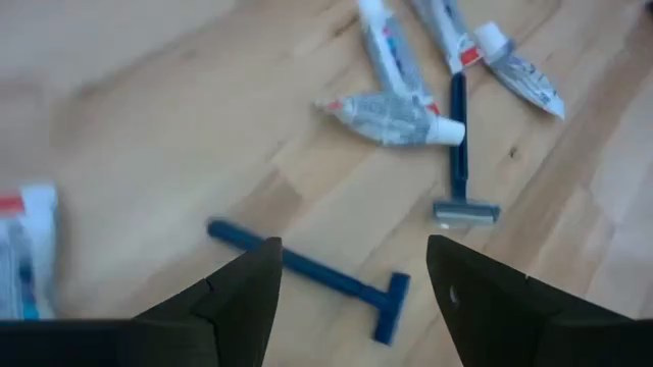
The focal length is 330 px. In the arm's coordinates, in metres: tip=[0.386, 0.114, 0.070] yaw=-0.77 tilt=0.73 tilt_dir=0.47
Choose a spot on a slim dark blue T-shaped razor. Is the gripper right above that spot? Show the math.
Slim dark blue T-shaped razor: at (325, 277)
Spot straight below the gripper: (309, 267)
Error right in the picture ≈ 0.009 m
Error up in the picture ≈ -0.005 m
Picture right, in the arm's axes = (cos(yaw), sin(yaw)) = (cos(-0.77), sin(-0.77)) = (0.718, -0.696)
Picture up, in the arm's axes = (-sin(yaw), cos(yaw)) = (0.696, 0.718)
Move = error right × picture right + error up × picture up = 0.009 × (0.718, -0.696) + (-0.005) × (0.696, 0.718) = (0.003, -0.010) m
Goal = tip + move = (0.386, 0.114) + (0.003, -0.010) = (0.389, 0.104) m
Length of the move = √(0.003² + (-0.010)²) = 0.010 m
Lined up (within 0.02 m)? 0.010 < 0.02, so yes
